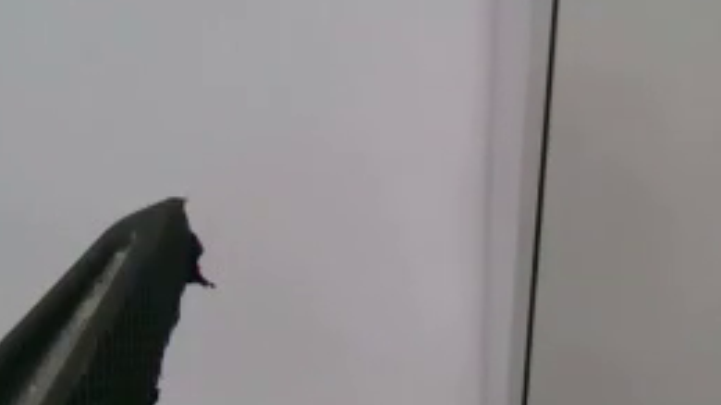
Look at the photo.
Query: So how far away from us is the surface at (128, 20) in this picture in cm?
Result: 66.1 centimetres.
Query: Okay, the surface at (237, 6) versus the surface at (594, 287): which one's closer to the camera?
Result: The surface at (594, 287).
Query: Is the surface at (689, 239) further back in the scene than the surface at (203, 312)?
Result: No.
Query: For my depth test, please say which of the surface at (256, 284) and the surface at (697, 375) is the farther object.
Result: The surface at (256, 284).
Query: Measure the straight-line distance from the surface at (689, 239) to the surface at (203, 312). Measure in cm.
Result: 49.3 centimetres.
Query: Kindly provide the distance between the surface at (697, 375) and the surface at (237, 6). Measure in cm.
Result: 39.4 centimetres.
